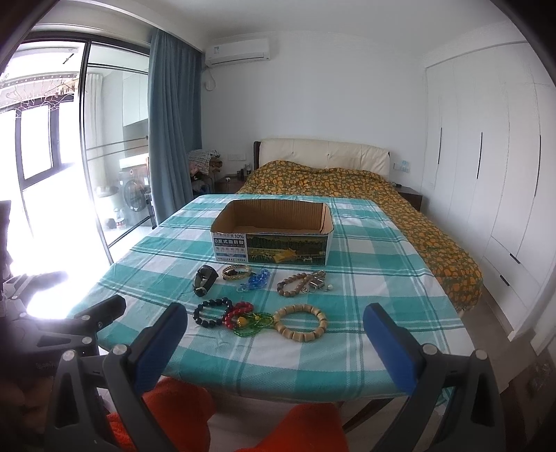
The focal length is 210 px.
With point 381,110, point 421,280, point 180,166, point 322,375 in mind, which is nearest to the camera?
point 322,375

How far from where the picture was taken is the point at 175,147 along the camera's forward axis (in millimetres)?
1813

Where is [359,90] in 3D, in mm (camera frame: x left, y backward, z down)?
(-1067, -2021, -1863)

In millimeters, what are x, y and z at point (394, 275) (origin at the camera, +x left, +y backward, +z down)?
(-284, -440, 83)

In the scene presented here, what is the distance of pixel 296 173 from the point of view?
227.4cm

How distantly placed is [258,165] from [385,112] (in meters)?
1.837

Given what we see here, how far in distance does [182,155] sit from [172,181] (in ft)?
0.981

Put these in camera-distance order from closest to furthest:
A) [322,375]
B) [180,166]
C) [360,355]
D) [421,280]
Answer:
[322,375] < [360,355] < [421,280] < [180,166]

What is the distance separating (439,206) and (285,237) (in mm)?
2572

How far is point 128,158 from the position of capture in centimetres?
221.5

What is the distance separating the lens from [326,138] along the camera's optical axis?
2.398 m

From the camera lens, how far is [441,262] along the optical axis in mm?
924

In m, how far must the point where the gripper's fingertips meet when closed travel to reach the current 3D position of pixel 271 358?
0.204

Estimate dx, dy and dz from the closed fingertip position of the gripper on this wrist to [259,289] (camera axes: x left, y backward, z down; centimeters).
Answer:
(3.1, -29.4, 6.2)

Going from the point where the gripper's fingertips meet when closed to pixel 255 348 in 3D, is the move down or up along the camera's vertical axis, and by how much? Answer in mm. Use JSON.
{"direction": "down", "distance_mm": 129}

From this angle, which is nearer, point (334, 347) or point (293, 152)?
point (334, 347)

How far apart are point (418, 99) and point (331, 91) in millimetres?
1246

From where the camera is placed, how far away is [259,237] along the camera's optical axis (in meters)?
0.468

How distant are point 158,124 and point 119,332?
76.54 inches

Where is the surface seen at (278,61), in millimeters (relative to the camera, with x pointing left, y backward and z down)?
(-59, -1974, -2250)

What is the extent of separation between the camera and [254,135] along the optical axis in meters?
2.508

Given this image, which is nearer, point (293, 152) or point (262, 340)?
point (262, 340)

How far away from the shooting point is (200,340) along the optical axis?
305 millimetres

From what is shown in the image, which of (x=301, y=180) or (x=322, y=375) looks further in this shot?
(x=301, y=180)

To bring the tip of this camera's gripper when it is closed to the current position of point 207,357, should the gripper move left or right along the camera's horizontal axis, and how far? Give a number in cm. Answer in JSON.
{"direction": "left", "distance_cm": 10.1}

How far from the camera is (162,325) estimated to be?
0.089 m

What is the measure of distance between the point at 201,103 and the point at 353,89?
2007 mm
